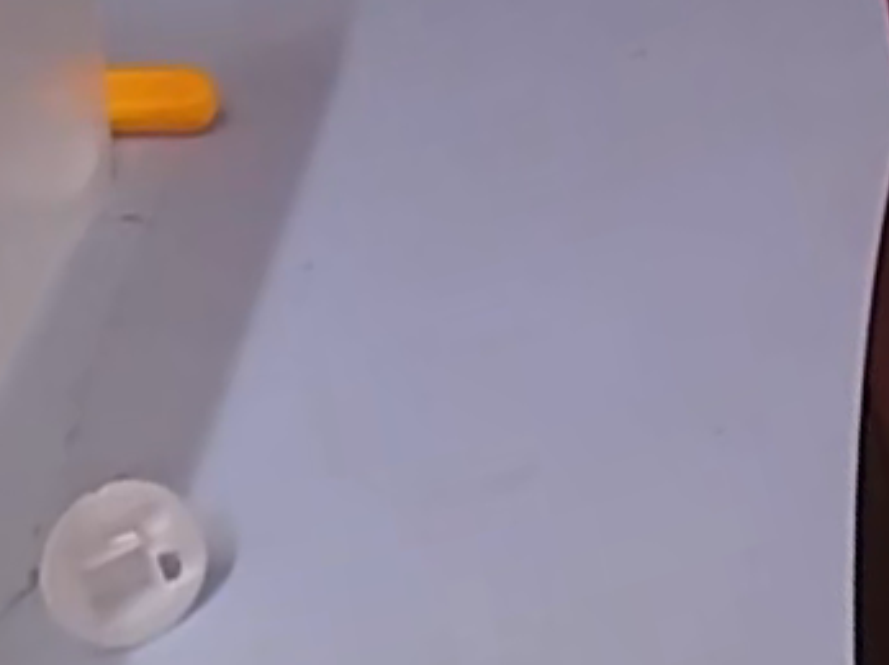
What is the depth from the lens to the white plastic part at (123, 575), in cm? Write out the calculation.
Edge pixels: (123, 479), (123, 651)
Actual size parallel to the image plane ≈ 3.5 cm
Apparent size = 651 − 479 = 172 px
Focal length ≈ 1600 px
Depth = focal length × actual size ÷ apparent size = 1600 × 3.5 ÷ 172 = 32.6 cm
